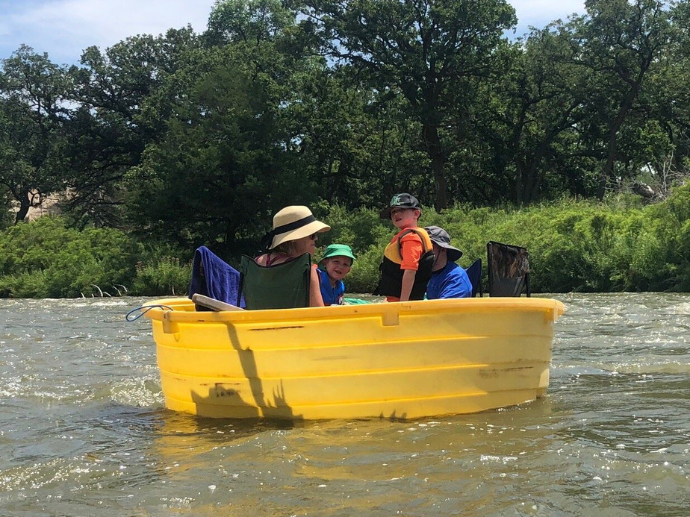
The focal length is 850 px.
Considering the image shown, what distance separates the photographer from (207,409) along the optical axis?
4.92 metres

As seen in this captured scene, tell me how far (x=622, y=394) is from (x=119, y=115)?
1655 inches

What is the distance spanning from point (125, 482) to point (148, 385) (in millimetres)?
3027

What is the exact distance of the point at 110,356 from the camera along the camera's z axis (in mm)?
8591

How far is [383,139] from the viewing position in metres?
37.8

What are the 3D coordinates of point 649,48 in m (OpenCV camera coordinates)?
(11.33, -7.84, 31.85)

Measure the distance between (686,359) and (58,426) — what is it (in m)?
4.70

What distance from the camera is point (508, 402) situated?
485 centimetres

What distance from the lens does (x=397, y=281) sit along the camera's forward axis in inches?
208

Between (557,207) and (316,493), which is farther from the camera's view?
(557,207)

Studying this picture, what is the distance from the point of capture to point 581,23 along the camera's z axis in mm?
32982

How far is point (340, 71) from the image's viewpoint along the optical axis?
108 feet

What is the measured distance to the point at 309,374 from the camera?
4524 millimetres

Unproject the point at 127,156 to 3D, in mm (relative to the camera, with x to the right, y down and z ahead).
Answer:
(-11379, -5346, 44486)

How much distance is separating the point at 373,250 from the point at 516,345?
19.9m

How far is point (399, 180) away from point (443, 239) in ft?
107

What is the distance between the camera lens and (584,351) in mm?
7867

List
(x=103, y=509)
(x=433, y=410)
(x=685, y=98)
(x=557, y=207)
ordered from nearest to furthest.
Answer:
1. (x=103, y=509)
2. (x=433, y=410)
3. (x=557, y=207)
4. (x=685, y=98)

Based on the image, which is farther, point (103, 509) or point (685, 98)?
point (685, 98)

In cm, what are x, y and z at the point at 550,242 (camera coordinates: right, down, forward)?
(478, -38, 1978)

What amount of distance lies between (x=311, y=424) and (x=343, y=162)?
33.0 m

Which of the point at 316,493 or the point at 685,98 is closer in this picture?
the point at 316,493

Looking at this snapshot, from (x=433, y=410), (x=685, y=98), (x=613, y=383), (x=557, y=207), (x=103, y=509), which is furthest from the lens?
(x=685, y=98)
